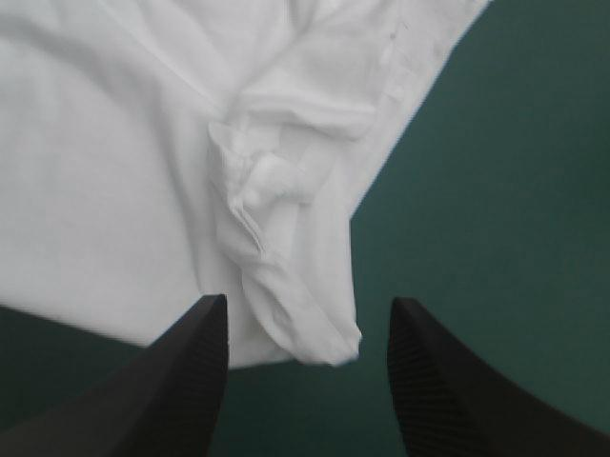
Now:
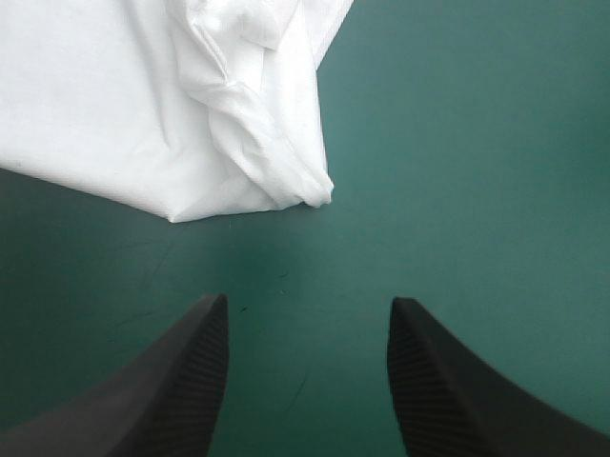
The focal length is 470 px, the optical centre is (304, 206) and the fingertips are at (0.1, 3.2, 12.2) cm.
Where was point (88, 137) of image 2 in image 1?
[126, 289]
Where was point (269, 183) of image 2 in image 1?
[298, 350]
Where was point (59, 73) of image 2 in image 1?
[101, 226]
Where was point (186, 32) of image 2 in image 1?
[226, 211]
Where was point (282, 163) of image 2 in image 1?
[312, 333]
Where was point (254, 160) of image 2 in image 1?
[283, 329]
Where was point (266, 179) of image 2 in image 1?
[295, 347]
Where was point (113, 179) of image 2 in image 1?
[148, 332]
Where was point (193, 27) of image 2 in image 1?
[234, 209]
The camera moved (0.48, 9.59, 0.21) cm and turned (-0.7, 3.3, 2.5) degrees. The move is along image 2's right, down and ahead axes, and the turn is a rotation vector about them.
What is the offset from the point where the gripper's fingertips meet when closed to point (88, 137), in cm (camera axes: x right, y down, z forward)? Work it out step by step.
Match in image 1: (126, 289)
Lens distortion: small
Without the rotation = (126, 289) rotated by (0.7, -3.3, -2.5) degrees = (99, 293)
Parallax in y = 293 − 137 = 156 px
Pixels from centre = 293 − 206 = 87 px
Depth = (focal length × move down − pixels from centre × move ahead) ÷ parallax = (470 × 9.59 − 87 × 0.21) ÷ 156 = (4507.3 − 18.27) ÷ 156 = 4489.03 ÷ 156 = 28.8 cm
Right of the camera = (x − centre x) × depth ÷ focal length = (88 − 304) × 28.8 ÷ 470 = -13.2 cm
Down from the camera = (y − centre y) × depth ÷ focal length = (137 − 206) × 28.8 ÷ 470 = -4.2 cm
From the fingertips = (right, down, depth) − fingertips = (-13.2, -4.2, 28.8) − (0.1, 3.2, 12.2) = (-13.3, -7.4, 16.6) cm
Between the fingers? no
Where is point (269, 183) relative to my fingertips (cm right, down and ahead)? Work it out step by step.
Match in image 1: (298, 350)
Lens distortion: small
Without the rotation = (298, 350) rotated by (0.7, -3.3, -2.5) degrees = (277, 345)
Parallax in y = 345 − 183 = 162 px
Pixels from centre = 345 − 206 = 139 px
Depth = (focal length × move down − pixels from centre × move ahead) ÷ parallax = (470 × 9.59 − 139 × 0.21) ÷ 162 = (4507.3 − 29.19) ÷ 162 = 4478.11 ÷ 162 = 27.6 cm
Right of the camera = (x − centre x) × depth ÷ focal length = (269 − 304) × 27.6 ÷ 470 = -2.1 cm
Down from the camera = (y − centre y) × depth ÷ focal length = (183 − 206) × 27.6 ÷ 470 = -1.4 cm
From the fingertips = (right, down, depth) − fingertips = (-2.1, -1.4, 27.6) − (0.1, 3.2, 12.2) = (-2.2, -4.6, 15.4) cm
Between the fingers? no
